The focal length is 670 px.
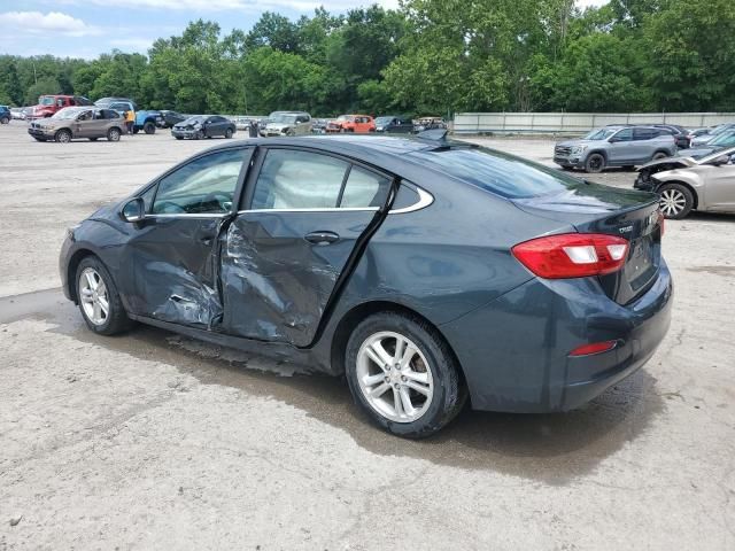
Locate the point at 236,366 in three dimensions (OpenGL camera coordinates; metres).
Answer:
(-0.93, -0.65, -4.73)

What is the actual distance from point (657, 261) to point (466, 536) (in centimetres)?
206

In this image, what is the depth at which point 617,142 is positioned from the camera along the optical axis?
21906 mm

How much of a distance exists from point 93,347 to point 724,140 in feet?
54.8

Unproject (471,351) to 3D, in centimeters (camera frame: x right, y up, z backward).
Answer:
(51, -37, -325)

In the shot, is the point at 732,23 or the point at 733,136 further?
the point at 732,23

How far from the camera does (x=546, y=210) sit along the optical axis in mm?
3328

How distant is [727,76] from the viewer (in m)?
54.7

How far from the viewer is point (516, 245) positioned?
3158 mm

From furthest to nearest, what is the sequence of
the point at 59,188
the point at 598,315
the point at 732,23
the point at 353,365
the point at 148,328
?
1. the point at 732,23
2. the point at 59,188
3. the point at 148,328
4. the point at 353,365
5. the point at 598,315

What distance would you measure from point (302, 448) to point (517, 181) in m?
1.92

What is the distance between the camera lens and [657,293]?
11.9 ft

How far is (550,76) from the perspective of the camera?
6216cm

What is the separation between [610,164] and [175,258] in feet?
65.4

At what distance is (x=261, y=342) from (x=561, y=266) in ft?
6.31

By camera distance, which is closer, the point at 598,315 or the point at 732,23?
the point at 598,315

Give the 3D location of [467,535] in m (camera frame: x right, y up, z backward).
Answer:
(0.42, -1.09, -2.79)

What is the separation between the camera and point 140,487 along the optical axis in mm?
3170

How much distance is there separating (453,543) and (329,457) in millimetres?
903

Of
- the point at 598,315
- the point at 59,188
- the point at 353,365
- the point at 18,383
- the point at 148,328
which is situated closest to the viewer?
the point at 598,315

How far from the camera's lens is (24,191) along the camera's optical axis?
1479cm

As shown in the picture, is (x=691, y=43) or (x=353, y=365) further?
(x=691, y=43)

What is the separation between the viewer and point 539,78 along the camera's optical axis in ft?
204
